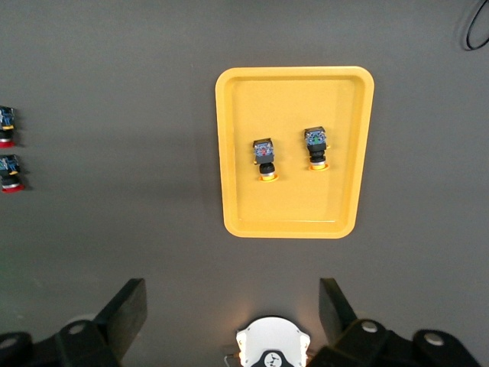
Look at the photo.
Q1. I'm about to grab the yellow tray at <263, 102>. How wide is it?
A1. Somewhere near 26.4 cm.

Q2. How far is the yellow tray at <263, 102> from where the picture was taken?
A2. It's roughly 53.3 cm from the lens.

